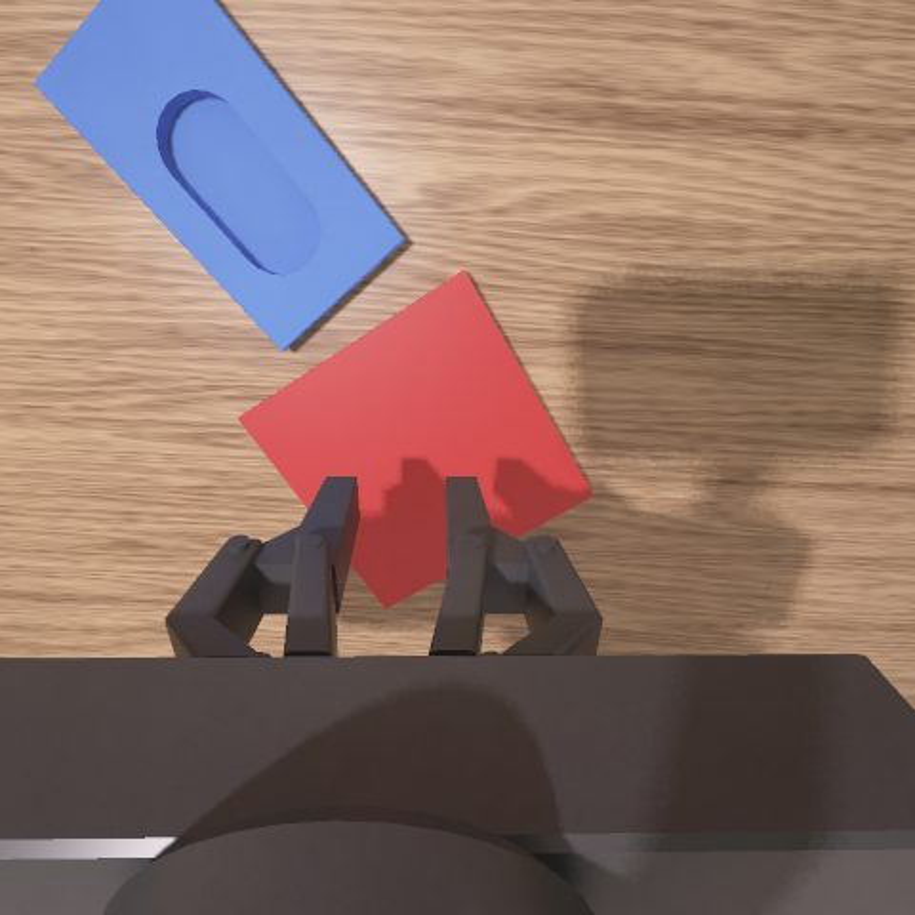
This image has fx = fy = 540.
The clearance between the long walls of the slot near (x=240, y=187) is 27 mm.
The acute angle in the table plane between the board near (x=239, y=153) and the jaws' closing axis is 50°.
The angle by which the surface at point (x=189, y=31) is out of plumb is 90°.
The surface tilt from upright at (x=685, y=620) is 90°.
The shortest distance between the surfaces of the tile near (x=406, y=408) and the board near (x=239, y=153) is 10 mm.
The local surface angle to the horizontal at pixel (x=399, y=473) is 0°.
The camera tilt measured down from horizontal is 71°.
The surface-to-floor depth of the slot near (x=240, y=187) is 7 mm.
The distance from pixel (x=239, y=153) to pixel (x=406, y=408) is 94 mm.
